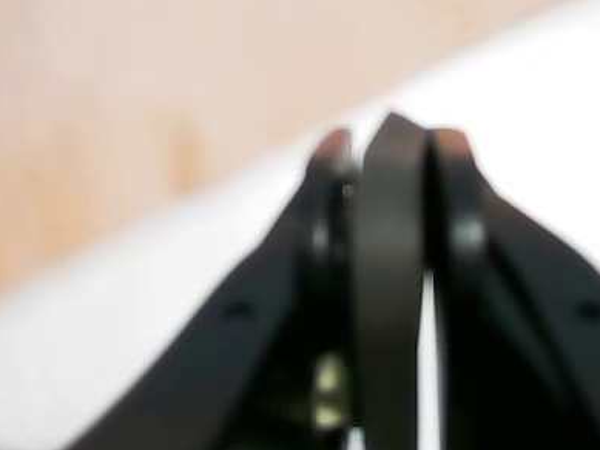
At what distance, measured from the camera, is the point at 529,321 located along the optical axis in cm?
8.4

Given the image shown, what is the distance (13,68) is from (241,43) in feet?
0.191

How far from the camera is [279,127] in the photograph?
0.227m

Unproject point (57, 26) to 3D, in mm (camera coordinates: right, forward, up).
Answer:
(-61, 231, 51)

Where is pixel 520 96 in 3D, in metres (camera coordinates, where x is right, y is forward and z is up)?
(0.061, 0.228, 0.036)

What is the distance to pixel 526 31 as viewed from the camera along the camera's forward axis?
0.230m

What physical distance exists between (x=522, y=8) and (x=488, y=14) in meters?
0.010

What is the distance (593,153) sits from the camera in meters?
0.226

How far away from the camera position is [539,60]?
22.9cm

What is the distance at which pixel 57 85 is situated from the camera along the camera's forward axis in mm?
229

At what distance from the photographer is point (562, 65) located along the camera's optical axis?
0.752 ft

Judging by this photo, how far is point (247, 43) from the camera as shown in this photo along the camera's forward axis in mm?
230

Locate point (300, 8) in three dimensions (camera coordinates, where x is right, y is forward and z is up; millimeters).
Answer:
(1, 231, 58)

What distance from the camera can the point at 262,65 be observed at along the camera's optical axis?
229mm
